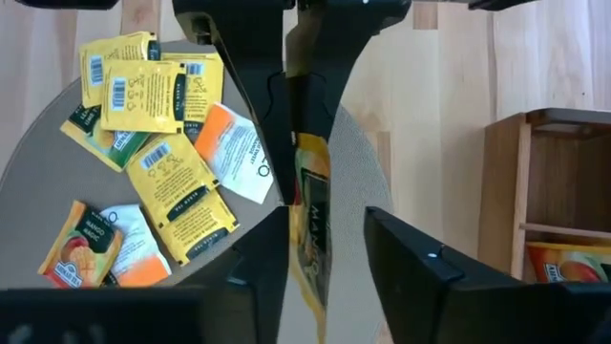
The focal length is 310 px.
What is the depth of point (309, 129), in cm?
11.3
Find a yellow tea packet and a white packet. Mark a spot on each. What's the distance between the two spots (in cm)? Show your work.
Yellow tea packet: at (145, 84), depth ≈ 28.0 cm
White packet: at (227, 143), depth ≈ 27.6 cm
Difference across the image ≈ 9.3 cm
Depth difference = 28.0 − 27.6 = 0.4 cm
Straight-line distance = √(difference across the image² + depth difference²) = √(9.3² + 0.4²) = 9.3 cm
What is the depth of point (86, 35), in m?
0.30
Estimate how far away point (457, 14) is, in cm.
28.3
